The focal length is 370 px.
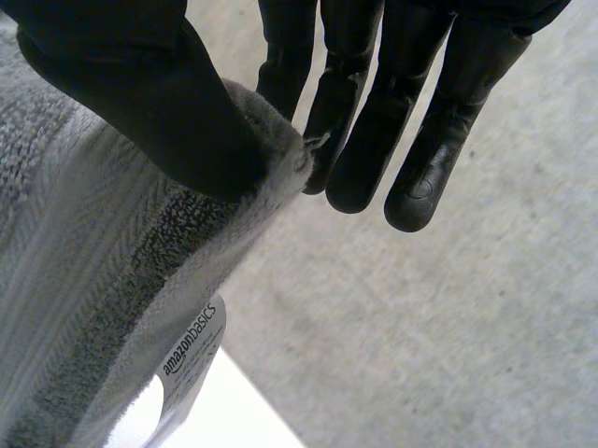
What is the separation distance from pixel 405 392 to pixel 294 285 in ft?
0.921

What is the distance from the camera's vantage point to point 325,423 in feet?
2.298

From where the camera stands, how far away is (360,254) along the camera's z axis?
681 millimetres

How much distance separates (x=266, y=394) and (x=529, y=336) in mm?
490

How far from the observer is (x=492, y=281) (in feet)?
2.087

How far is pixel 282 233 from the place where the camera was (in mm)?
710

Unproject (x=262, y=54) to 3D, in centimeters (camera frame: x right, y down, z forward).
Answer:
(-6.5, -32.3, 71.1)

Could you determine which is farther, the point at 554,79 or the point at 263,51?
the point at 263,51

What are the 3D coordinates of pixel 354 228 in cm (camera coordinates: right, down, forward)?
(10.9, 1.3, 68.3)

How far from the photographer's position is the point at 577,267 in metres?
0.609

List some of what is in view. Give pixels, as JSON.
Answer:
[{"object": "white label", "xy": [192, 358]}]

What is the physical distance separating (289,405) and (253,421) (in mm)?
93

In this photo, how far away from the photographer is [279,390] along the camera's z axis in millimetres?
718

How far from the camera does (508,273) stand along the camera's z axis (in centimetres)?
63.1

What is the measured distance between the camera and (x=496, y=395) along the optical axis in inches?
25.16

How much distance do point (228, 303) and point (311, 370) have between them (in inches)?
8.13
